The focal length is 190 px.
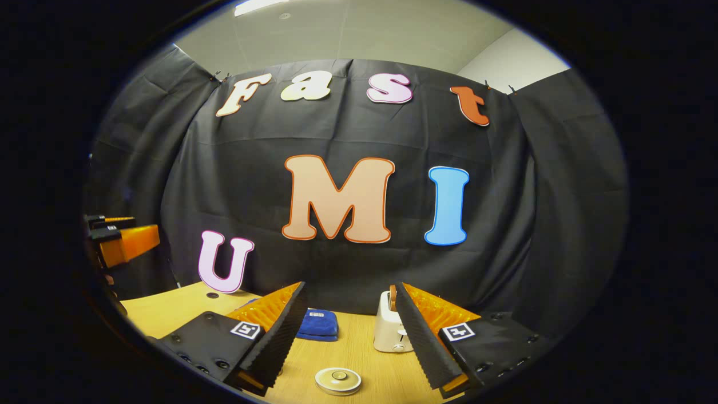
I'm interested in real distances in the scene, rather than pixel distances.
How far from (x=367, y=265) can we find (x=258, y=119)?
817 mm

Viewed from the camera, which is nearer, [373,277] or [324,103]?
[373,277]

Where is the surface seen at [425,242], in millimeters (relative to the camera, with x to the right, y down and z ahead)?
(233, 162, 601)

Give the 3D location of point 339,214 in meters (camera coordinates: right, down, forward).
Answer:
(-0.066, 0.047, 0.621)

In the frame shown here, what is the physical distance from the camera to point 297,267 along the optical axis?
2.070 feet

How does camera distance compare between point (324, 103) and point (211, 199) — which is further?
point (324, 103)

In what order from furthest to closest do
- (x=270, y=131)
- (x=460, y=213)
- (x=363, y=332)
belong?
1. (x=270, y=131)
2. (x=460, y=213)
3. (x=363, y=332)

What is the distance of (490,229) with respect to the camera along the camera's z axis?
1.818 ft

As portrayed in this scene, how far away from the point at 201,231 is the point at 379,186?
30.30 inches

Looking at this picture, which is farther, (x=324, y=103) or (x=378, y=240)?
(x=324, y=103)

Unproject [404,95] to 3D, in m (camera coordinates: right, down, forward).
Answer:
(0.211, -0.564, 0.712)

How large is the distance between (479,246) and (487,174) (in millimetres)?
330

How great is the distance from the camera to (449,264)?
57.0cm

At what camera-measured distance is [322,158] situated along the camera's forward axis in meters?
0.644

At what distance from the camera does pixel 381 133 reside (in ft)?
2.171

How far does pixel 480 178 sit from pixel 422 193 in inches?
10.66

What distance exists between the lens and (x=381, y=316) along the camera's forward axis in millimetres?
382

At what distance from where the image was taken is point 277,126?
2.138 feet

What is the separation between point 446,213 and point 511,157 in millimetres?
490

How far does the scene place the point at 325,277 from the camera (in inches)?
24.54

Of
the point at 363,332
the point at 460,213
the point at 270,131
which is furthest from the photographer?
the point at 270,131

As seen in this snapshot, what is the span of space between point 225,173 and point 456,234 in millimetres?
941

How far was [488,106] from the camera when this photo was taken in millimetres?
694
